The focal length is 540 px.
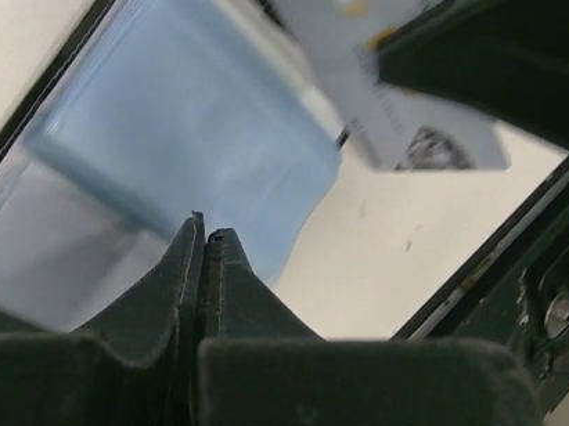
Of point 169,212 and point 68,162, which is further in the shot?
point 169,212

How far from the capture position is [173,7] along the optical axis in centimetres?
15.3

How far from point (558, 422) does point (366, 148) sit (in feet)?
0.927

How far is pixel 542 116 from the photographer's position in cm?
14.9

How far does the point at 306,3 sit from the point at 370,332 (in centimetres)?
15.1

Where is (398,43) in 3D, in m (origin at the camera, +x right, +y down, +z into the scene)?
(0.033, -0.050, 0.158)

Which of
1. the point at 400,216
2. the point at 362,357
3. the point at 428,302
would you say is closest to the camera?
the point at 362,357

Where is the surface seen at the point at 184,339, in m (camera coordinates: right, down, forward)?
(-0.014, 0.018, 0.077)

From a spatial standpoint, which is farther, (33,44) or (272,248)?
(272,248)

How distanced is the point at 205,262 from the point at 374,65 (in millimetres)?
96

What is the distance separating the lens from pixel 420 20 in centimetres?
15.2

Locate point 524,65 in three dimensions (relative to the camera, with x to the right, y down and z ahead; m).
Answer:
(0.061, -0.038, 0.142)

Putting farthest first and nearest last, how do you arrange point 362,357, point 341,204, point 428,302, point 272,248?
point 428,302 → point 341,204 → point 272,248 → point 362,357

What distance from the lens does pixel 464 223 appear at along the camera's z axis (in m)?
0.277

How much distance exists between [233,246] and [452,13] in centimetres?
8.3

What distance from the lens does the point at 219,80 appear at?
0.166 meters

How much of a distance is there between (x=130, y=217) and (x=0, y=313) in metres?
0.045

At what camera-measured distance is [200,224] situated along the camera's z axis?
0.143 m

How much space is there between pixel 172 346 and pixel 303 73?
13.9cm

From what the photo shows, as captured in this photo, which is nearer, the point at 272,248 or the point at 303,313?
the point at 272,248

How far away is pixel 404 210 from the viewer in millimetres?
248

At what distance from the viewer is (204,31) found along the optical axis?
0.527 ft

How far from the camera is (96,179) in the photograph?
0.492 feet
